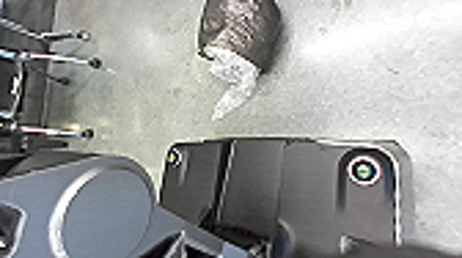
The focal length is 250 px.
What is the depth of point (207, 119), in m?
1.09
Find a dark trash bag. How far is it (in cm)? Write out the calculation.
Position in the image: (240, 20)
Edges: (201, 19), (276, 37)
Size in pixels = √((276 - 201)² + (37 - 19)²) = 77 px
Physical size ≈ 27.8 cm
Depth = focal length × physical size / size in pixels = 250 × 27.8 / 77 = 90.3 cm
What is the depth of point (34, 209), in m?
0.23
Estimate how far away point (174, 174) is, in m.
0.79
